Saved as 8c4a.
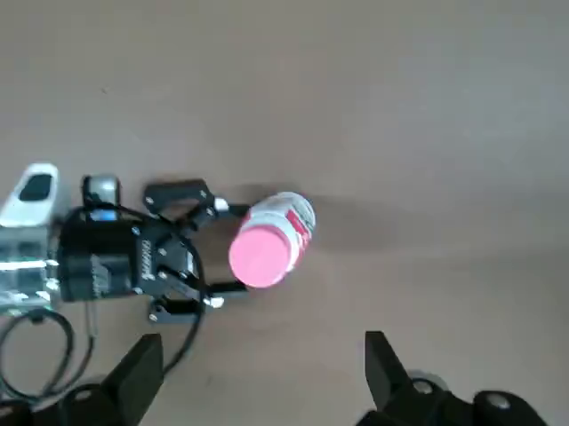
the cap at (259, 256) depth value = 8.6 inches.
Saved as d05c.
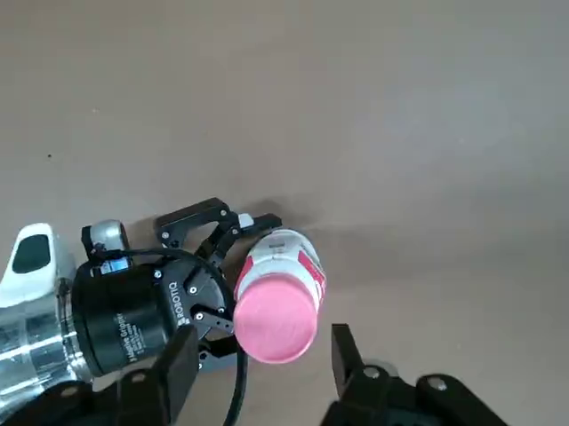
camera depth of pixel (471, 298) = 13.7 inches.
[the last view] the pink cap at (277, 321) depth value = 6.2 inches.
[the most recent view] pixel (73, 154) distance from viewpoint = 14.4 inches.
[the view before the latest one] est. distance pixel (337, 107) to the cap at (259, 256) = 9.6 inches.
